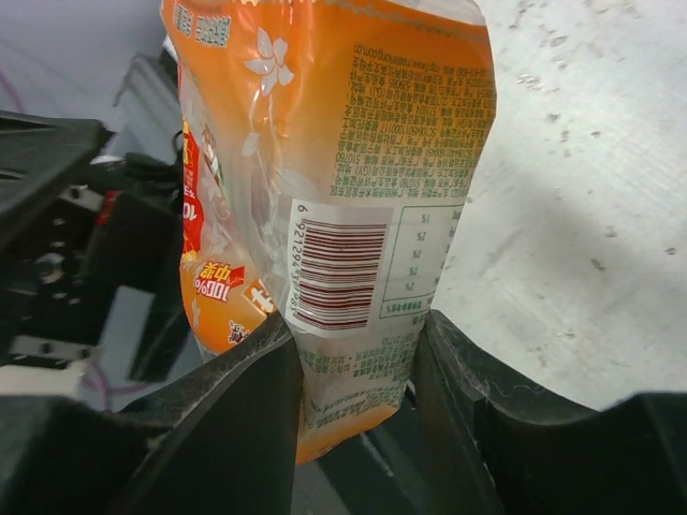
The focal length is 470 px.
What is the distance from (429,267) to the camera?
0.12 m

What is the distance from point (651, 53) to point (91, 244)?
1.192ft

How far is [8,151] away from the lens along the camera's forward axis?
18.7 cm

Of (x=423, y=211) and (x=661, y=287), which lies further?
(x=661, y=287)

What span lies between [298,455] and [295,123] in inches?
3.53

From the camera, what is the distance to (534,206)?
34.5 cm

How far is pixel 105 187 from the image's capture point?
255 millimetres

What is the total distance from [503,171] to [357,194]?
11.51 inches

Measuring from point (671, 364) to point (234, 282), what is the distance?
0.29 m

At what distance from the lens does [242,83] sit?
0.11 metres

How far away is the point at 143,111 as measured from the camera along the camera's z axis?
0.67 metres

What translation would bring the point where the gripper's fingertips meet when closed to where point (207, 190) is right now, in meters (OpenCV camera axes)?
(-0.054, -0.042, 0.023)

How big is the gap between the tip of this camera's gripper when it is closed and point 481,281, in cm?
24.6

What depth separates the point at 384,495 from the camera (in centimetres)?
42.5

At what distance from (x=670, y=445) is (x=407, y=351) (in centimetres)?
9.9

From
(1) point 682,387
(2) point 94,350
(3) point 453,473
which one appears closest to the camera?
(3) point 453,473

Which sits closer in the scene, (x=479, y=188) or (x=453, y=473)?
(x=453, y=473)

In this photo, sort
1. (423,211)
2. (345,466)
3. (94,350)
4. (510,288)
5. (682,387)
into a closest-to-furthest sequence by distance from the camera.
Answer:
(423,211), (94,350), (682,387), (510,288), (345,466)

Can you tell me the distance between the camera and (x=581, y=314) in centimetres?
32.5

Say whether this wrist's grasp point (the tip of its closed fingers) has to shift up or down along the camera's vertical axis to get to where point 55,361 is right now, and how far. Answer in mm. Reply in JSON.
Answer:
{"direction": "down", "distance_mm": 36}

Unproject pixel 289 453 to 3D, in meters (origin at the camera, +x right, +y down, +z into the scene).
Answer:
(-0.012, 0.045, 0.109)

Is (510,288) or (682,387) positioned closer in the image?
(682,387)

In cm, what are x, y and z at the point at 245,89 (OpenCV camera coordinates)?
(-2.2, -3.8, 10.7)

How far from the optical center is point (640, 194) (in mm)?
301

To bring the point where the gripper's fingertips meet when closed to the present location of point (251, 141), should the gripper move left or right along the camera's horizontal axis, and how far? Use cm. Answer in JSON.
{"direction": "left", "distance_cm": 2.6}

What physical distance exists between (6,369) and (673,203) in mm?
395

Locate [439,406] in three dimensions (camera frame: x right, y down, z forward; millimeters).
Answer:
(19, 30, 92)
